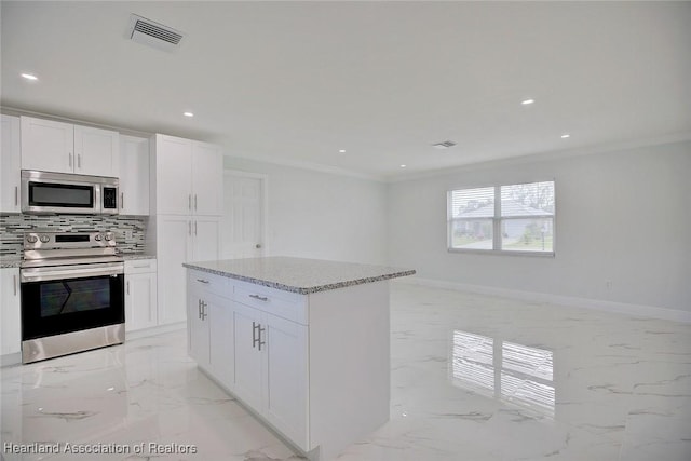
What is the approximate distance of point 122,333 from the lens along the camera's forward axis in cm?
359

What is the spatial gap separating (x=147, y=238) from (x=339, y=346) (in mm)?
3261

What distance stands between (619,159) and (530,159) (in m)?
1.14

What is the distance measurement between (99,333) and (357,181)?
16.4 feet

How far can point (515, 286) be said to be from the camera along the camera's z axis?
18.8 ft

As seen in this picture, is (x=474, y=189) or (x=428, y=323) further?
(x=474, y=189)

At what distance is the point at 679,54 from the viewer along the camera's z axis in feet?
7.84

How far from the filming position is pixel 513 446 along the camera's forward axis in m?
1.86

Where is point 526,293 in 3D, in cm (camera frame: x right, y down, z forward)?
(299, 104, 561)

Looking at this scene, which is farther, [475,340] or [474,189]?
[474,189]

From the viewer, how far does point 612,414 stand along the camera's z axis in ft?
7.11

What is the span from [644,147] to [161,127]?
20.4 ft

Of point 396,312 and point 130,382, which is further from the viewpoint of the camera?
point 396,312

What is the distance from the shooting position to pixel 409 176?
7.23 meters

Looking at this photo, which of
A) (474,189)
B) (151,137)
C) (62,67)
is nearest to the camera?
(62,67)

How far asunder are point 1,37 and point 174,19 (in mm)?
1159

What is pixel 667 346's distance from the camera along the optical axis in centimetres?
339

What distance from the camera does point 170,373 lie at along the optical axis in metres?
2.85

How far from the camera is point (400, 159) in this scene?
5.72 metres

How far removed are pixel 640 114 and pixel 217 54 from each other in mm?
4215

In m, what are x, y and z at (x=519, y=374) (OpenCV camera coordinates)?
(1.43, 1.18, 2.79)

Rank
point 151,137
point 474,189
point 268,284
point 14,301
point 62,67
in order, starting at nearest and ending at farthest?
point 268,284
point 62,67
point 14,301
point 151,137
point 474,189

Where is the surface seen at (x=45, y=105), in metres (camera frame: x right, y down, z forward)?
(-2.83, -1.18, 3.20)
